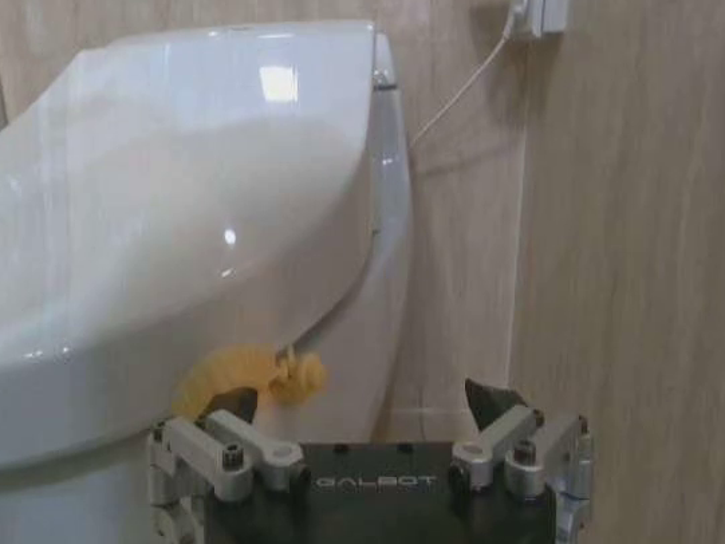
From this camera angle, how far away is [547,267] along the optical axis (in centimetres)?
79.5

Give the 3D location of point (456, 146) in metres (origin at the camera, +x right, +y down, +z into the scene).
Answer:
(0.173, -0.175, 0.809)

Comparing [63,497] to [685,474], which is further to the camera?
[685,474]

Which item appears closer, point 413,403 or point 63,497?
point 63,497

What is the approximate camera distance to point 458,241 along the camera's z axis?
0.834m

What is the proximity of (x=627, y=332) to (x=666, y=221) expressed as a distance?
0.392 feet

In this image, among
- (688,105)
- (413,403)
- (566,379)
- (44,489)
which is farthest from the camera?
(413,403)

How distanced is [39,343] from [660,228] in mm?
557

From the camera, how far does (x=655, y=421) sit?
490 mm

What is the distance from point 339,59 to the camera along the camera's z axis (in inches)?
17.34

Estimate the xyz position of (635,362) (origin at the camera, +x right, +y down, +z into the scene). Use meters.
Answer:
(0.325, 0.081, 0.528)

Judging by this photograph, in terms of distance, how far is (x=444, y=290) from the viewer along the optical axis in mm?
856

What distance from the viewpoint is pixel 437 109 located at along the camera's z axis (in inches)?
31.70

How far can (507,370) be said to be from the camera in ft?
2.880

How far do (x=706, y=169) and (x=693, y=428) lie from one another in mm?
187

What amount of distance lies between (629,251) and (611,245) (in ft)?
0.130

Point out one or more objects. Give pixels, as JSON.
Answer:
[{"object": "yellow tag", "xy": [243, 377]}, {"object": "toilet lid", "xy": [142, 204]}]

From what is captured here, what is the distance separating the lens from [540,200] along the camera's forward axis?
80.1cm
